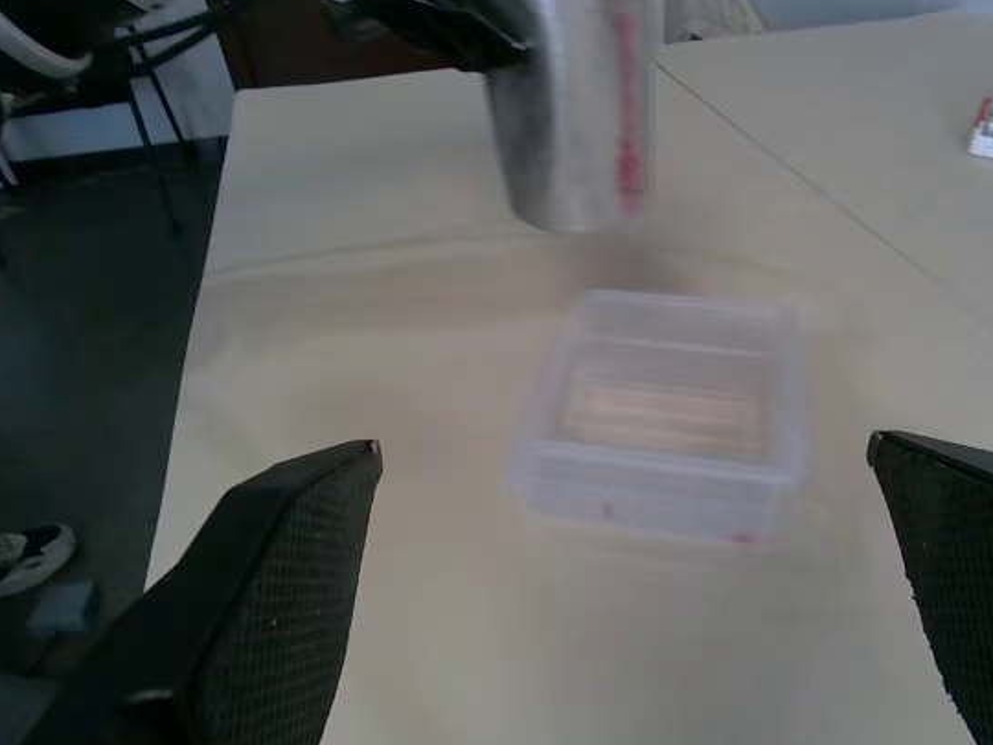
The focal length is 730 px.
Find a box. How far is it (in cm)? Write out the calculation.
Location: (664, 431)
Edges: (533, 399), (805, 432)
Span in the image = sqrt((805 - 533)^2 + (432 - 399)^2) = 274 px
Actual span ≈ 11.5 cm
Depth = focal length * actual span / span in the image = 730 * 11.5 / 274 = 30.6 cm
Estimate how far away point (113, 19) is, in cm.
29.6
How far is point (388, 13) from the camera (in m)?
0.229
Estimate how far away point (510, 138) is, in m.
0.242
